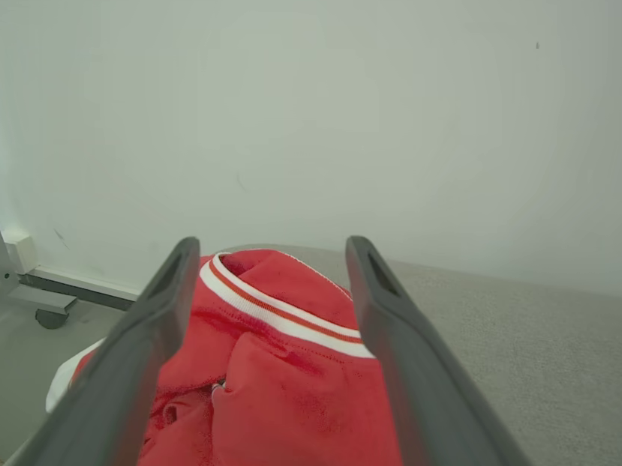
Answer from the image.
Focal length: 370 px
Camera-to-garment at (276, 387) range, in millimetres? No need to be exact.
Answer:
149 mm.
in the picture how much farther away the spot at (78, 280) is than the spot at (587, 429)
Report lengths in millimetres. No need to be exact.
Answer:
549 mm.
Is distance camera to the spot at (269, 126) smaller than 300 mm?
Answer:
Nope.
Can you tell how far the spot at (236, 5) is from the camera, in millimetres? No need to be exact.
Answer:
473 mm.
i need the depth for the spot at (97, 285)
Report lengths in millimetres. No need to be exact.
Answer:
774 mm.
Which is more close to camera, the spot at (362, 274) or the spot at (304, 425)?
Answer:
The spot at (362, 274).
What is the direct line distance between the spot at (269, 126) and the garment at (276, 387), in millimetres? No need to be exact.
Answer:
447 mm.
